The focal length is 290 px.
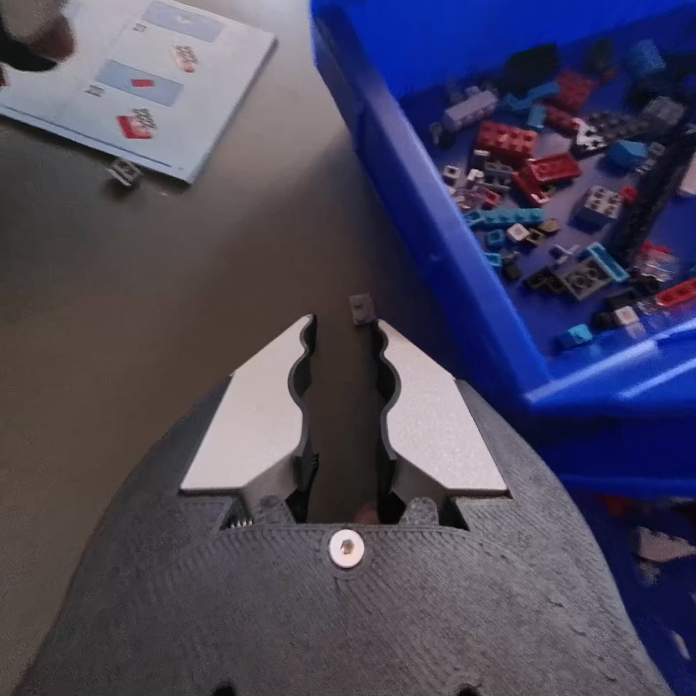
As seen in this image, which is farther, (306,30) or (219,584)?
(306,30)

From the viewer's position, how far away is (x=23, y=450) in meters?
0.140

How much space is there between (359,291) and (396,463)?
4.29 inches

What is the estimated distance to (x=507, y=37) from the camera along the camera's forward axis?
0.179 meters

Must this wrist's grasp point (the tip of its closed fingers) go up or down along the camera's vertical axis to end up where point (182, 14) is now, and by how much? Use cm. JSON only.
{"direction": "up", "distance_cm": 21.3}

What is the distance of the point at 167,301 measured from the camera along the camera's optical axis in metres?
0.158

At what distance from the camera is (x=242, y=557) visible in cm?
4.9

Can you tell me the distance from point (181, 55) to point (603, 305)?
0.302 meters

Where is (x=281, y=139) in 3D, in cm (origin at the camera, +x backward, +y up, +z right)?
(-18.1, 13.0, -4.1)

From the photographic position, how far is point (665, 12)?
20.6cm

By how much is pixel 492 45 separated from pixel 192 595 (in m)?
0.285

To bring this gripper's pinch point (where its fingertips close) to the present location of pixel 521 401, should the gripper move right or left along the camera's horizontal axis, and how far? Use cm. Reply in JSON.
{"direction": "right", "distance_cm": 6.1}

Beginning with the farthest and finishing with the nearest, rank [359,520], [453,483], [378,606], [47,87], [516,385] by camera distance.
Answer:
[47,87]
[359,520]
[516,385]
[453,483]
[378,606]

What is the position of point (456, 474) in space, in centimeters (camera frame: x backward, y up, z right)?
(-6.7, -2.9, 2.5)

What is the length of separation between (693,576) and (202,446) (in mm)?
213

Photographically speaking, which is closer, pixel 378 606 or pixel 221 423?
pixel 378 606

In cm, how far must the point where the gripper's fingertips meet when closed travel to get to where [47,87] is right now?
24.2

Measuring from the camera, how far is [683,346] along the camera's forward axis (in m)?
0.091

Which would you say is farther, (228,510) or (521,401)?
(521,401)

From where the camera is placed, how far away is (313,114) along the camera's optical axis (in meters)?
0.186

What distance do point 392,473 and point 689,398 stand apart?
0.216 feet

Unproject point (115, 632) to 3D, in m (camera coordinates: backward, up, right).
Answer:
(-0.041, -0.040, -0.033)

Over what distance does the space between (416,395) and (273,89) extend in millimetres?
219

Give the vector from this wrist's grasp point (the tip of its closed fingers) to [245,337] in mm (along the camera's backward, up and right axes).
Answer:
(-2, -9, -53)

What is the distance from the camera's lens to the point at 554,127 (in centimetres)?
18.3

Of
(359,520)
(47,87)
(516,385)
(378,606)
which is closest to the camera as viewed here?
(378,606)

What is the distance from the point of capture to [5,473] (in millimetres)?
138
